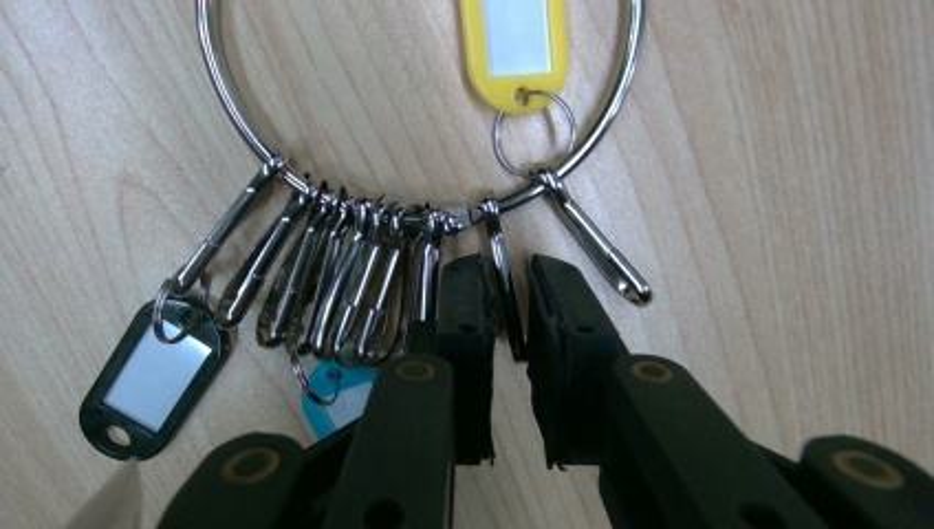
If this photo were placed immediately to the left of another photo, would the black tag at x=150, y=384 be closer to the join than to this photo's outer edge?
No.

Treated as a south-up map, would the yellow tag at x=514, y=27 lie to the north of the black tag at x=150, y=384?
No.

